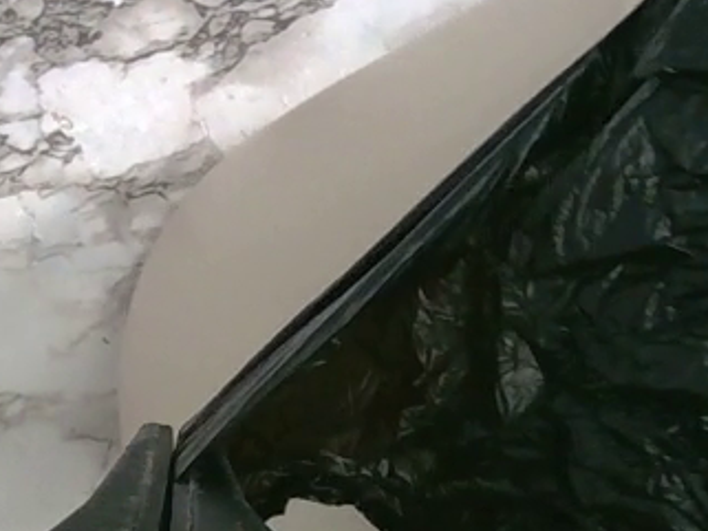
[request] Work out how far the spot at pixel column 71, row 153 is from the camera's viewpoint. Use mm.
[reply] 326
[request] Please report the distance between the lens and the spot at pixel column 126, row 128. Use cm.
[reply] 33.7
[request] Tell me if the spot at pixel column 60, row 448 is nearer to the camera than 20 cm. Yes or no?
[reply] No.
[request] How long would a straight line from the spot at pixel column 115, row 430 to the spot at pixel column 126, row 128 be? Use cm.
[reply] 10.8
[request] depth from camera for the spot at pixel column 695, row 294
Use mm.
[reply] 161
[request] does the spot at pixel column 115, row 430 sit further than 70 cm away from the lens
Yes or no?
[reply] No.
